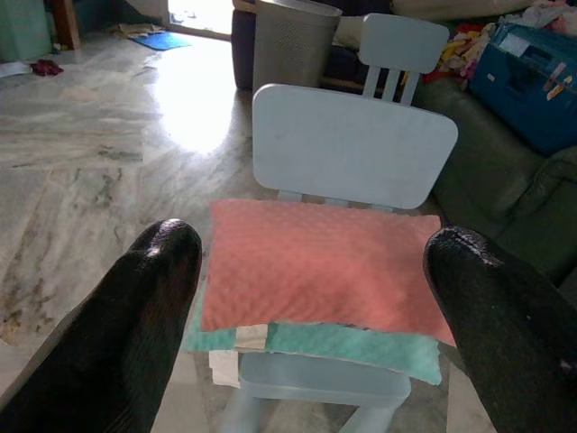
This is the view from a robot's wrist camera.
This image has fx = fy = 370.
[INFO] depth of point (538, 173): 976 millimeters
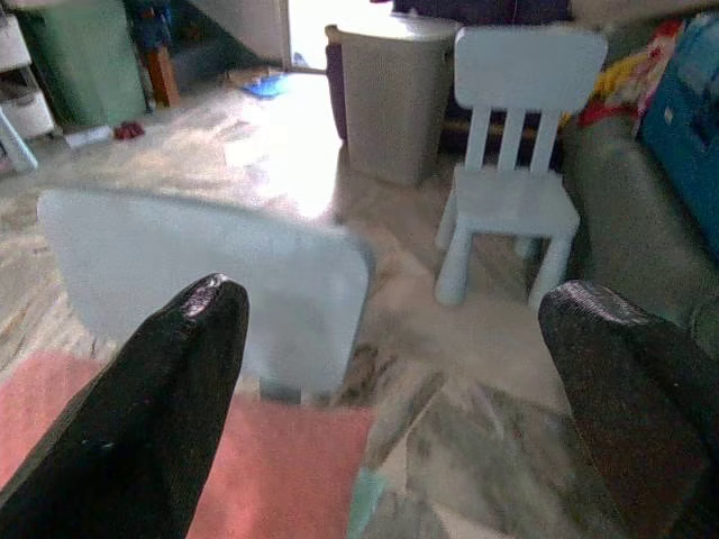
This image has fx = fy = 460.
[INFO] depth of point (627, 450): 73 millimeters
